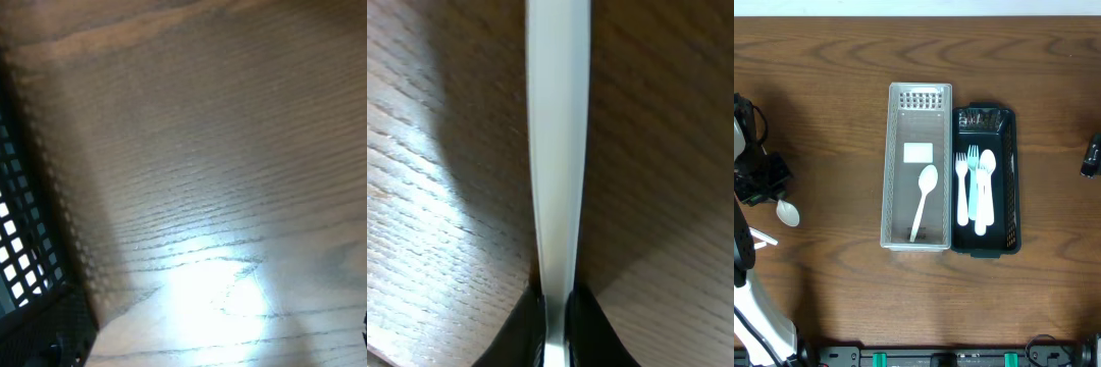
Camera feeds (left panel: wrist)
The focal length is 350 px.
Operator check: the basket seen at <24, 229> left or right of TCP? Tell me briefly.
Left, I think.
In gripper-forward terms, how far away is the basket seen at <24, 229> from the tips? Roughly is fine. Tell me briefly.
Around 13 cm to go.
